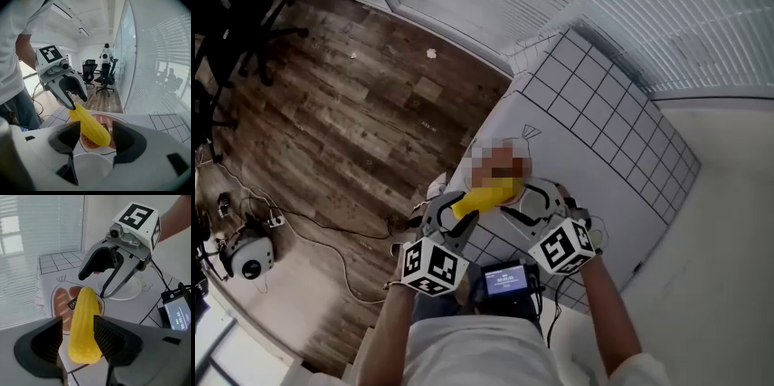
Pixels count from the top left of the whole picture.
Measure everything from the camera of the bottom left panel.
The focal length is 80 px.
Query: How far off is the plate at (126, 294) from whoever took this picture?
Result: Around 25.0 centimetres.
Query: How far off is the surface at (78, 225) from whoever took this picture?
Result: Around 41.3 centimetres.
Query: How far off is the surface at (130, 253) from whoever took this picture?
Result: Around 14.1 centimetres.
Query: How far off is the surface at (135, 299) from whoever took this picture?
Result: Around 24.8 centimetres.
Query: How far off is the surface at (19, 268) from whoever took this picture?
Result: Around 34.9 centimetres.
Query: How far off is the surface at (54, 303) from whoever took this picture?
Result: Around 18.4 centimetres.
